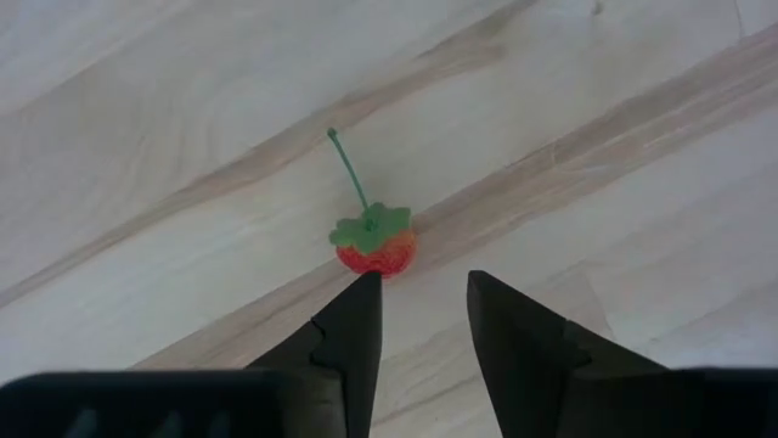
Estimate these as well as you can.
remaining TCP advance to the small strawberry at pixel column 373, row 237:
2.0 centimetres
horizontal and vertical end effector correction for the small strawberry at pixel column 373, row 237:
Left: 1.6 centimetres, up: 0.8 centimetres
